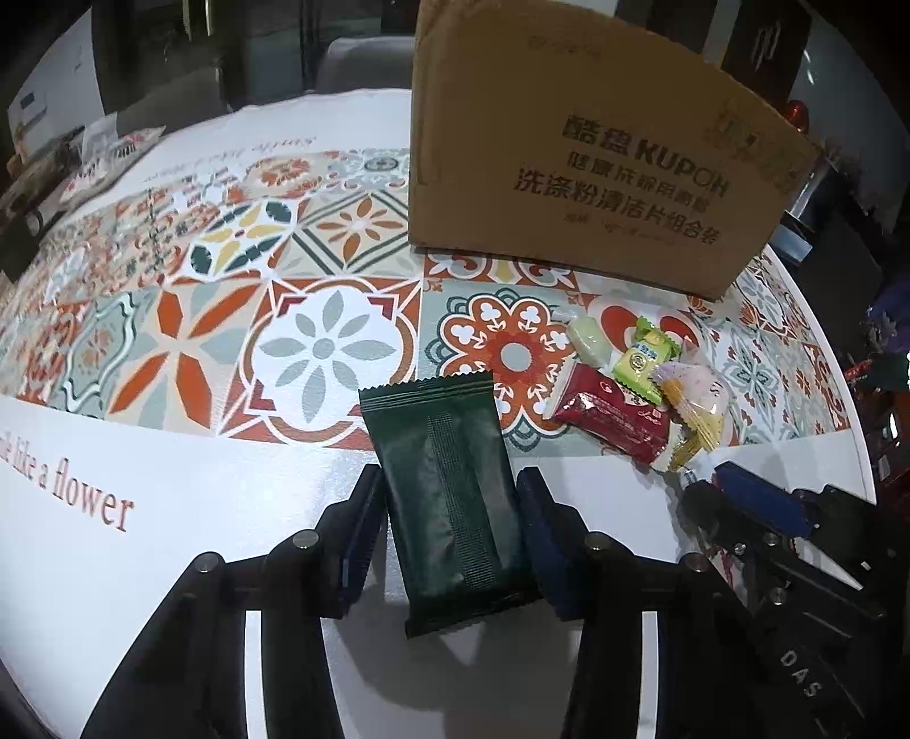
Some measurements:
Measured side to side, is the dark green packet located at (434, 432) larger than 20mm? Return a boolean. True
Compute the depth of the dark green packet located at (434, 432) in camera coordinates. Approximately 121mm
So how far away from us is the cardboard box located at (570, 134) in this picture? Approximately 120mm
